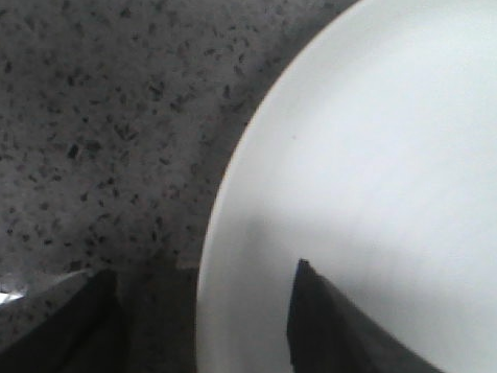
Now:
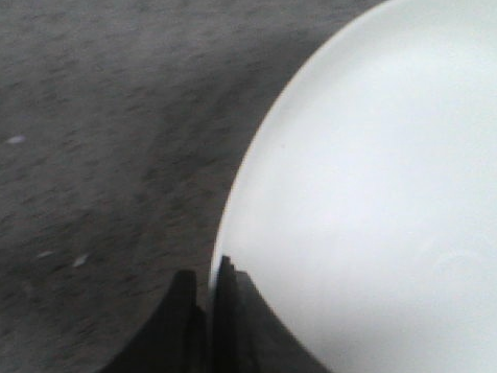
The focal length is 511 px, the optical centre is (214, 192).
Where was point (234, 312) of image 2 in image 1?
on the gripper
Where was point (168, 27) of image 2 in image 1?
out of view
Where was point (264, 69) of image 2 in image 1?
out of view
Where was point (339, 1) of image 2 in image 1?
out of view
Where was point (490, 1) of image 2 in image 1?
out of view
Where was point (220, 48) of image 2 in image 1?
out of view
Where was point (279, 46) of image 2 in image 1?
out of view
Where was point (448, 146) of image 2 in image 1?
out of view
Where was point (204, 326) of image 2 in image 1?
on the gripper
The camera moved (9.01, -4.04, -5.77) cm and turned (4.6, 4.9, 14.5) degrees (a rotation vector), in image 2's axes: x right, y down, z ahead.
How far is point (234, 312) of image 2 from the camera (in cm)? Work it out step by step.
Same point in image 1: it moves with the camera, so can't triangulate
Estimated depth ≈ 9.9 cm
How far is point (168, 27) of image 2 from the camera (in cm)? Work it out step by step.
Same point in image 1: out of view, so can't triangulate
Estimated depth ≈ 23.3 cm
